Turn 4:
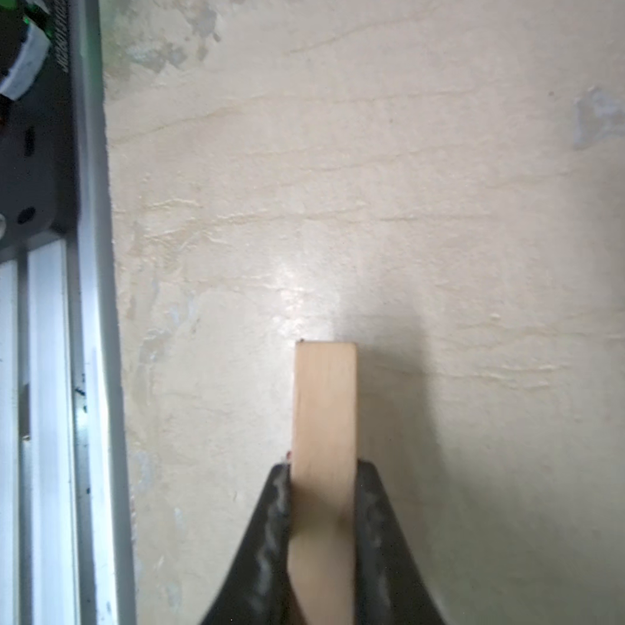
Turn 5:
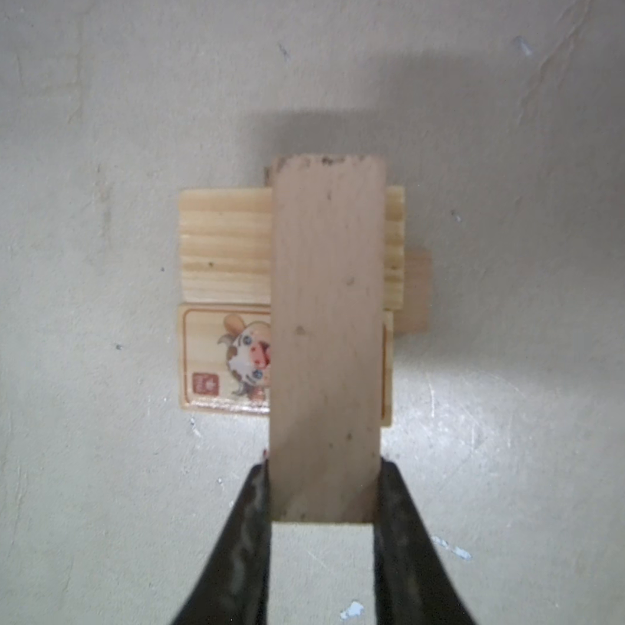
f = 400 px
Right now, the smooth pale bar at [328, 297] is 4.5 cm from the gripper tips.
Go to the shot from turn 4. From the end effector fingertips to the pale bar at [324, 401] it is 2.2 cm.
